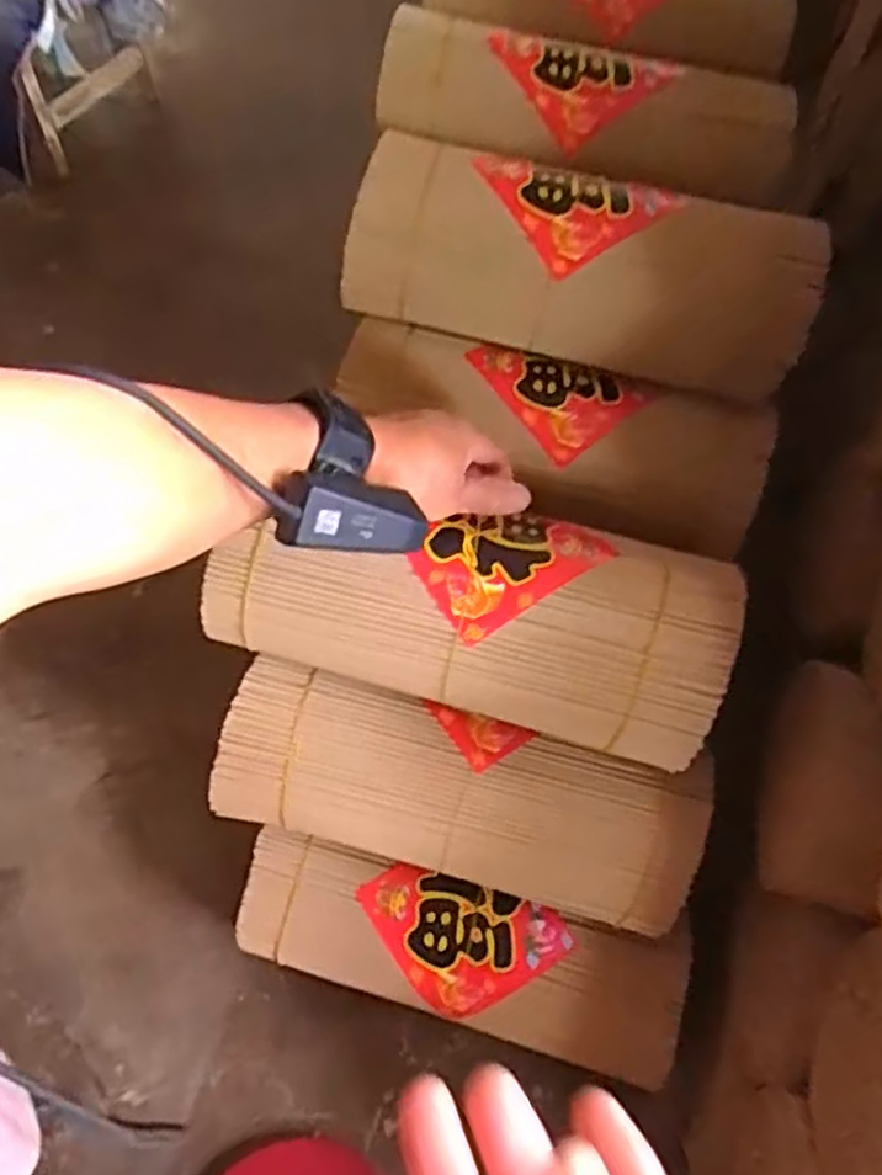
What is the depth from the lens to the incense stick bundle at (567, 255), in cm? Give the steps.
Edges: (352, 218), (816, 316)
Real span across the view ≈ 34.3 cm
Apparent span = √((816 − 352)² + (316 − 218)²) = 474 px
Focal length ≈ 820 px
Depth = focal length × real span ÷ apparent span = 820 × 34.3 ÷ 474 = 59.3 cm
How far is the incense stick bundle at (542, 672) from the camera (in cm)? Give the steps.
Edges: (217, 549), (728, 690)
Real span across the view ≈ 33.6 cm
Apparent span = √((728 − 217)² + (690 − 549)²) = 530 px
Depth = focal length × real span ÷ apparent span = 820 × 33.6 ÷ 530 = 52.0 cm
